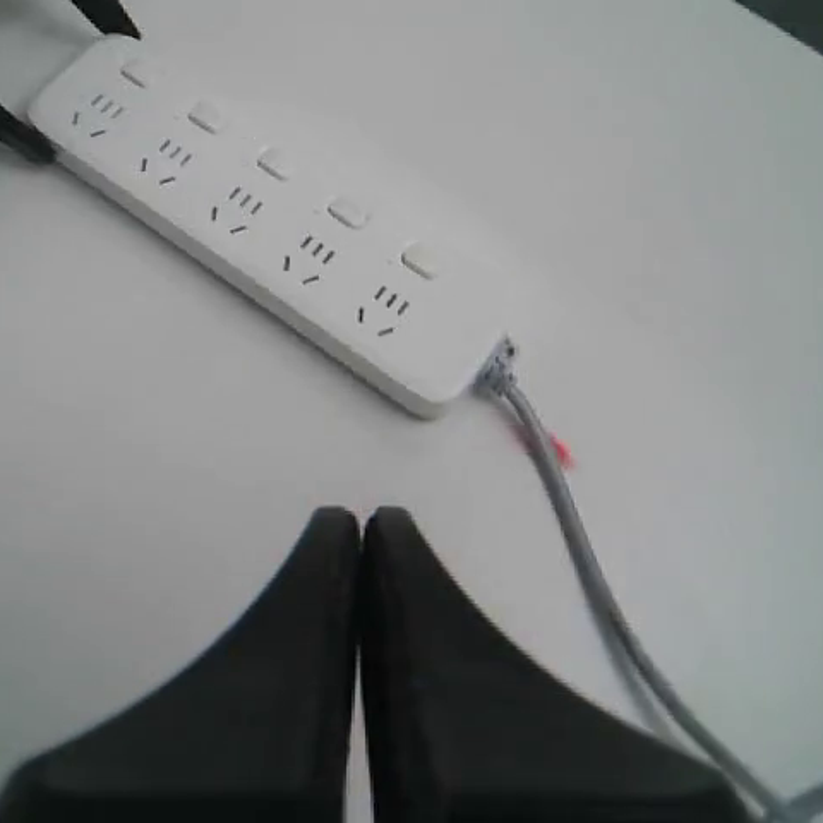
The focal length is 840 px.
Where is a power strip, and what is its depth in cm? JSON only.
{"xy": [364, 287], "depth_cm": 38.1}
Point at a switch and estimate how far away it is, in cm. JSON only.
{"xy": [345, 210], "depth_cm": 39.7}
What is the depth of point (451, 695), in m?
0.070
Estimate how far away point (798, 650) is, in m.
0.360
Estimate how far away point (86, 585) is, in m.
0.355
